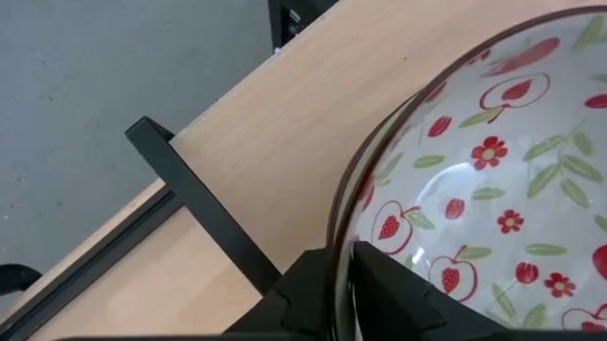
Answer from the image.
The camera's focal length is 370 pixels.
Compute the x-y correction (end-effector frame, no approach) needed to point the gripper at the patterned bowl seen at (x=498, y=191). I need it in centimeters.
You point straight at the patterned bowl seen at (x=498, y=191) after moving 5.6 centimeters to the right and 1.3 centimeters up.
